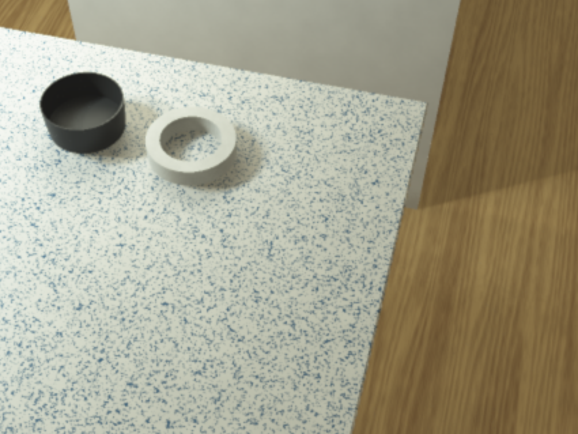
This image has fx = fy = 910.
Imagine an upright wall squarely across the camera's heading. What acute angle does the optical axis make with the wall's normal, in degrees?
50
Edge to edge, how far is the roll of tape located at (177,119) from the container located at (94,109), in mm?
37
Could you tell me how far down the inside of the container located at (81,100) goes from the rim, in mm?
36
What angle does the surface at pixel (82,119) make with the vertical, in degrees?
90
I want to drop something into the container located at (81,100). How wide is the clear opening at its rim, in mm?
100
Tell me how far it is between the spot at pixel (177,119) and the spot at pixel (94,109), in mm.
115
